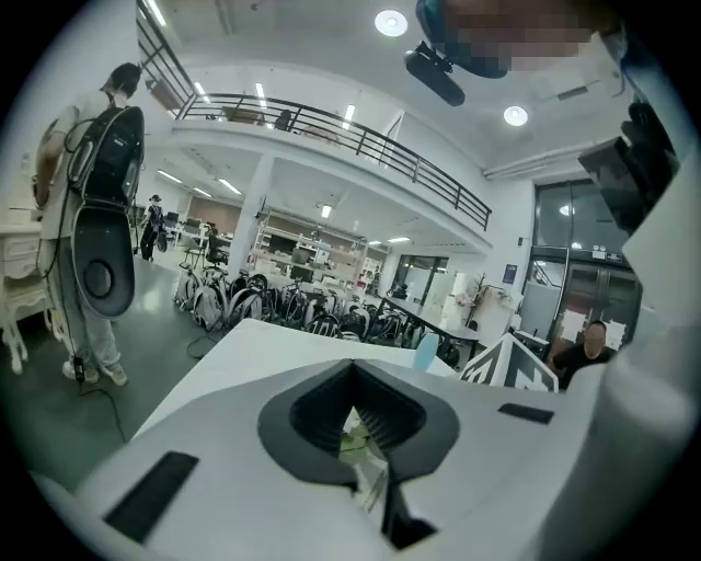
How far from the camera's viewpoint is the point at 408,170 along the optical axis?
2.91 metres

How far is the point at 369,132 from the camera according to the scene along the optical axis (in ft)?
8.30

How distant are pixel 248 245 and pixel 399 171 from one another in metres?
3.09

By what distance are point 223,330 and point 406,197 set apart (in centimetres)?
336.1

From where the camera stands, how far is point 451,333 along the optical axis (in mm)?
1064

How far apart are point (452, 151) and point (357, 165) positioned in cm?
291.0

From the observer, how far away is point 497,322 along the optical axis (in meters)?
2.89

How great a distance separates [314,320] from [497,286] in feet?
13.35

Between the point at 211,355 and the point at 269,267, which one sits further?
the point at 269,267

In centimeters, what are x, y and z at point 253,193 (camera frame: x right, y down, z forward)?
(-150.6, -135.2, 218.1)

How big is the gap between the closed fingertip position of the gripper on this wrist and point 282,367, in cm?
29.0

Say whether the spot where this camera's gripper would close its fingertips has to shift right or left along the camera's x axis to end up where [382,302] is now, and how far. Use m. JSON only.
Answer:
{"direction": "right", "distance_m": 0.397}

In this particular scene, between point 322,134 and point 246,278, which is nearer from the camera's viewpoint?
point 246,278

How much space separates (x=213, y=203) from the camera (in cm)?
471.9

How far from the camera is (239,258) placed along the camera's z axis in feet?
7.43

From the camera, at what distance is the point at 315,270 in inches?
107.79

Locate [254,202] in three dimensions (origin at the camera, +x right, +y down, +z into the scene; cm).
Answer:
(-148.2, -120.9, 220.8)

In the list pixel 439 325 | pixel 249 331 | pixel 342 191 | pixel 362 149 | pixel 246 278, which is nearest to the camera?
pixel 249 331

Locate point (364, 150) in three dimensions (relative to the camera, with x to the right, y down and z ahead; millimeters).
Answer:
(262, -2489, 2688)

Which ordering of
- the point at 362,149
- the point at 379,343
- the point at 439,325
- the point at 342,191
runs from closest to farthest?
the point at 439,325
the point at 379,343
the point at 362,149
the point at 342,191

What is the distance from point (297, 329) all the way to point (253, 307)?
2.011 feet

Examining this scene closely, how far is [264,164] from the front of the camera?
214.0 centimetres

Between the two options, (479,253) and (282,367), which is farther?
(479,253)

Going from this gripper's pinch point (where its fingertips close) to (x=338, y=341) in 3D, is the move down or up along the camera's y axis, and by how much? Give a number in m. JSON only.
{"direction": "down", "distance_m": 0.144}

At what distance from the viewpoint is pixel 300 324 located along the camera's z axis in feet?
6.34

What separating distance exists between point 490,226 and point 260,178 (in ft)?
17.45

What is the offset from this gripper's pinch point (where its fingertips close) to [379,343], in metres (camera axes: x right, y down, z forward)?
(0.411, 0.864, 2.169)
